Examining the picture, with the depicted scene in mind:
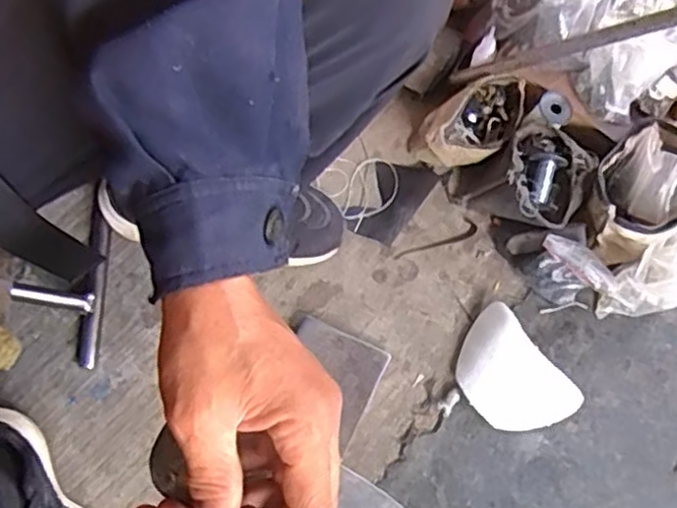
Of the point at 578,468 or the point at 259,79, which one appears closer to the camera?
the point at 259,79

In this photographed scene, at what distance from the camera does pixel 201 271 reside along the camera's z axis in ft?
1.05

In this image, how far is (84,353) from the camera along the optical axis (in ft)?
2.31

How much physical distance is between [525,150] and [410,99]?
0.14m

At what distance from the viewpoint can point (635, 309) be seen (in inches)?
28.44

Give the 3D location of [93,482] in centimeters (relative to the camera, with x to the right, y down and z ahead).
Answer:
(-24.1, 22.6, 69.2)

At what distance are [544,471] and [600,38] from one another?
0.41 m

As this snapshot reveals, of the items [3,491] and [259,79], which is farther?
[3,491]

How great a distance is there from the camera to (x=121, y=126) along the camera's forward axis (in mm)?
315

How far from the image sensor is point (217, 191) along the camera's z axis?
12.97 inches

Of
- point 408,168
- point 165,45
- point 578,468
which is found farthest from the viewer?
point 408,168

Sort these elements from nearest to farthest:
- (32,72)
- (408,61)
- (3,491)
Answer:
1. (32,72)
2. (408,61)
3. (3,491)

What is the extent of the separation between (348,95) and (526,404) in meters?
0.42

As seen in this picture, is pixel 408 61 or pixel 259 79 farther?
pixel 408 61

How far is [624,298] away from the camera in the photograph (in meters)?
0.71

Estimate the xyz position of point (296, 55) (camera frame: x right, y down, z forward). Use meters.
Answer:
(-0.021, -0.098, 0.346)

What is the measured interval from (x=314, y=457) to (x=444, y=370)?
0.44 m

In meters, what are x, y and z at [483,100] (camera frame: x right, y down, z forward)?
(0.154, -0.162, 0.742)

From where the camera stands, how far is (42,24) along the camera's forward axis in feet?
1.17

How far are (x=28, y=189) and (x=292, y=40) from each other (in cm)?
18.2

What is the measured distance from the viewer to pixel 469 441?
70.7cm

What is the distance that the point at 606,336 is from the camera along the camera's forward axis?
72.3cm

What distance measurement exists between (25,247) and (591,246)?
1.727 feet
